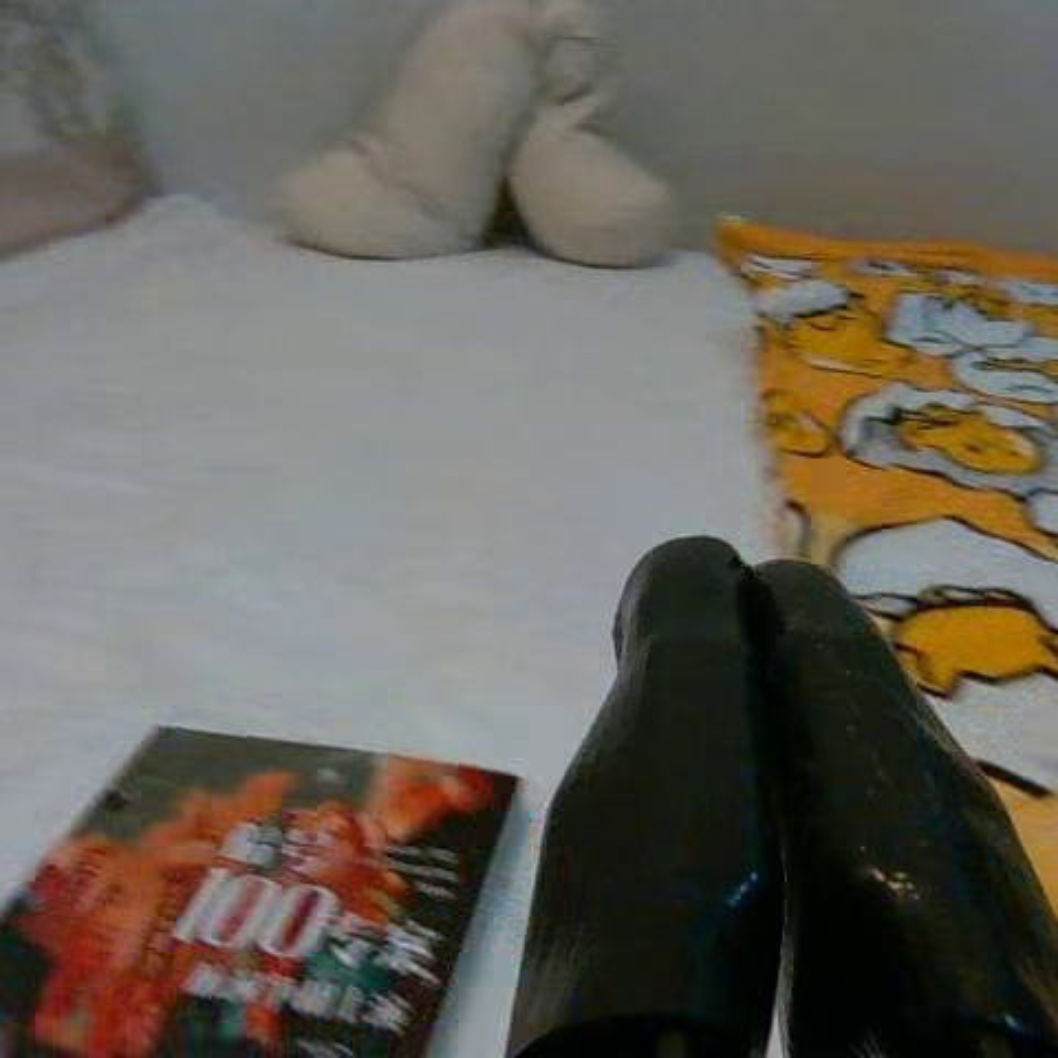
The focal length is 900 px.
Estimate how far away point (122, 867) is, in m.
0.29
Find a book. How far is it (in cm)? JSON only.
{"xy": [256, 898], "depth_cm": 28.1}
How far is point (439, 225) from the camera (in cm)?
106.0
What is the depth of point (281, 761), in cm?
33.0
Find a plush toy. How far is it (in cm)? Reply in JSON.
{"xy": [497, 100], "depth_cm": 102.2}
